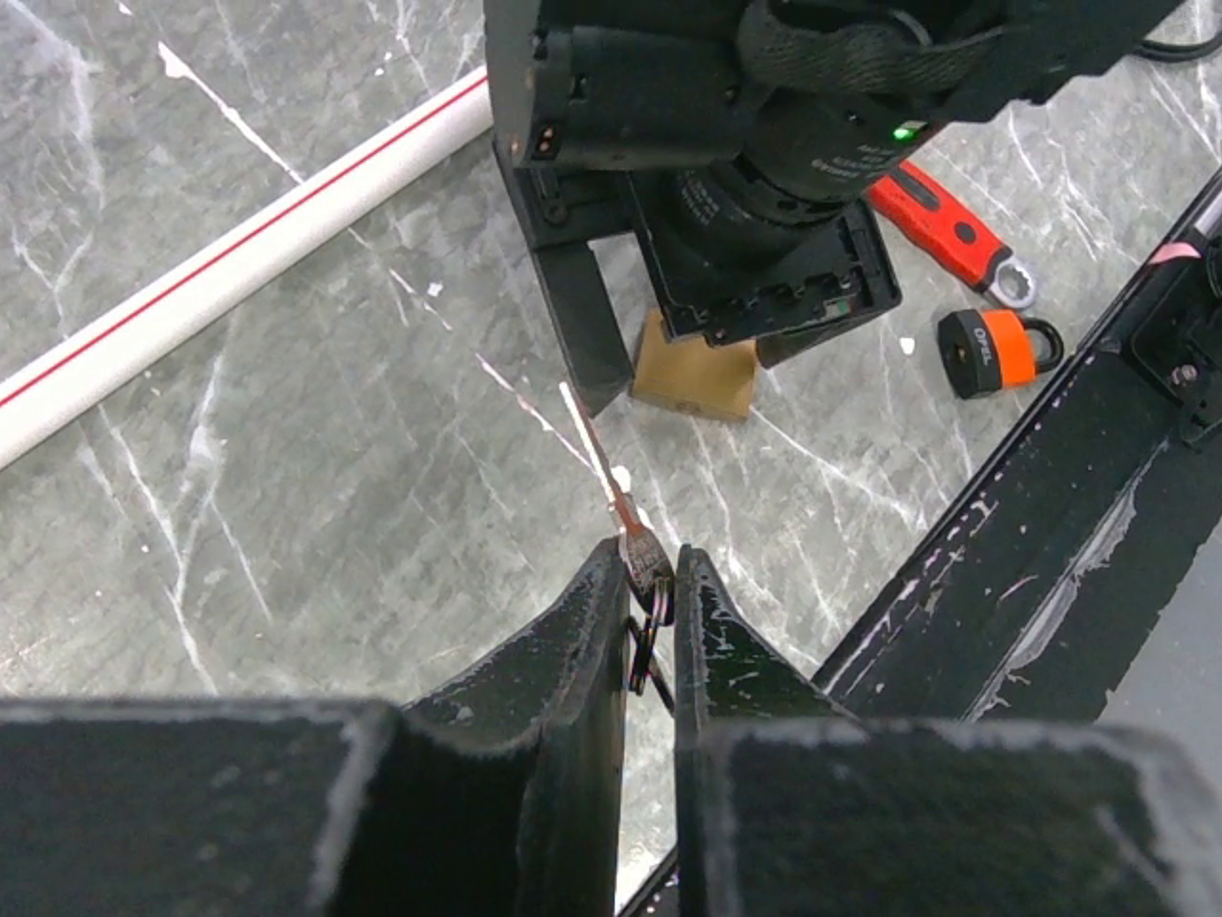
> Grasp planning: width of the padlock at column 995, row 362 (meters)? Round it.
That'd be about 0.04 m.
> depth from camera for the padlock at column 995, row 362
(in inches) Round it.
The padlock at column 995, row 362 sits about 17 in away.
